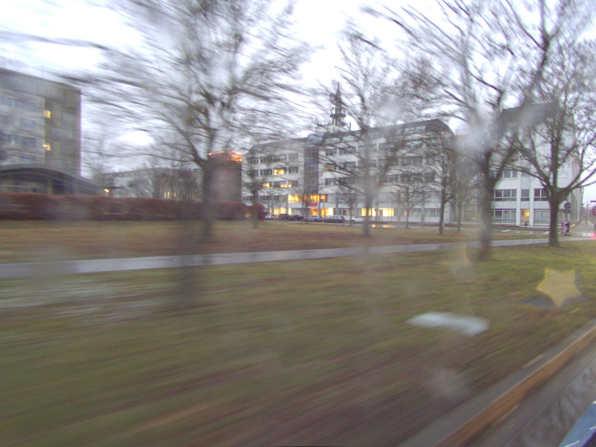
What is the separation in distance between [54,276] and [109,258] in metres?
3.10

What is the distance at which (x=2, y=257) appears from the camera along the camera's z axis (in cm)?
1014

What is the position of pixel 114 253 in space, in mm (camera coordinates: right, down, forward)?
(-5583, 879, 11478)

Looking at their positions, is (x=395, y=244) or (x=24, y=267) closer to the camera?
(x=24, y=267)

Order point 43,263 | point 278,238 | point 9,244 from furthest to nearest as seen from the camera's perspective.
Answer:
1. point 278,238
2. point 9,244
3. point 43,263

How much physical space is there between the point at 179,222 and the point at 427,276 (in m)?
27.6

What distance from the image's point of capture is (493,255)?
12.5 meters

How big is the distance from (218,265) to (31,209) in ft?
73.8

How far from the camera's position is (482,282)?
24.8ft

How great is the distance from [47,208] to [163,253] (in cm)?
1954

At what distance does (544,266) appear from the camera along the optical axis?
10034mm

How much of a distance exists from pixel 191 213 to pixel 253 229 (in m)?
10.1

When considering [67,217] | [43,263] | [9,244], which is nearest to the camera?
[43,263]

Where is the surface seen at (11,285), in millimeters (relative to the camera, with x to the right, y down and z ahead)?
(-5053, 1053, 6701)

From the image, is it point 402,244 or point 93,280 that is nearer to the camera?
point 93,280

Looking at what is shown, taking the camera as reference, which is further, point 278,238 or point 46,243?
point 278,238

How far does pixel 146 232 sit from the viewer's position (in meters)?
22.2

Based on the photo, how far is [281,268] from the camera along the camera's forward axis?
8861 millimetres

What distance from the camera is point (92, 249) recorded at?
40.9ft

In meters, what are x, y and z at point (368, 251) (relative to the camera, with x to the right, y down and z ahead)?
(2.71, 1.02, 14.04)

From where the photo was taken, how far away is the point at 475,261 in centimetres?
1095

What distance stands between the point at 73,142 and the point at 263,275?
926 cm

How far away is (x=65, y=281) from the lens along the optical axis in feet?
23.2
